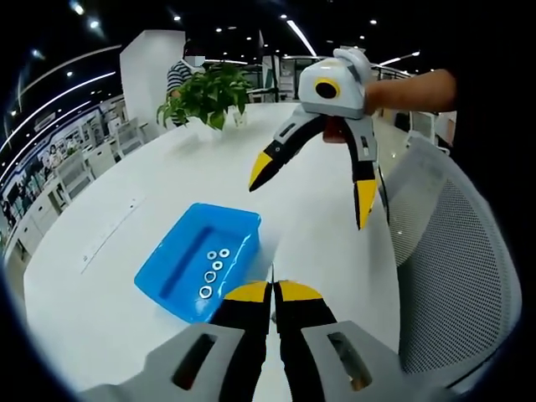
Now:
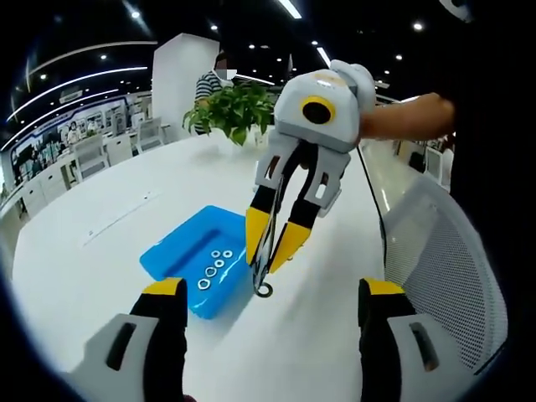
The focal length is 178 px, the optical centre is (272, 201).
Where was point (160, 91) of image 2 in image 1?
[131, 92]
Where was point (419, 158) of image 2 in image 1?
[404, 118]
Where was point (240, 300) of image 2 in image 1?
hidden
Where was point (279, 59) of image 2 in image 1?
[249, 38]
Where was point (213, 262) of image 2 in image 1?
[210, 265]
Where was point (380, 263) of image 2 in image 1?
[386, 234]
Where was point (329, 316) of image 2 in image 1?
[343, 303]
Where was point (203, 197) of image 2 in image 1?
[189, 193]
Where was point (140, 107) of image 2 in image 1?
[115, 113]
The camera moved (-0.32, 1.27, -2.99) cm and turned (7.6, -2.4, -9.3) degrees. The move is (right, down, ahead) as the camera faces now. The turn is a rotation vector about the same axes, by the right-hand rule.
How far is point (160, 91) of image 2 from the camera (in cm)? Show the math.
In image 1: (131, 92)
Lens distortion: too large to triangulate
Depth by eye ~ 236.2 cm
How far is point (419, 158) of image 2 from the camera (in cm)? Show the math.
In image 1: (404, 118)
Lens distortion: too large to triangulate
Depth by eye ~ 361.7 cm
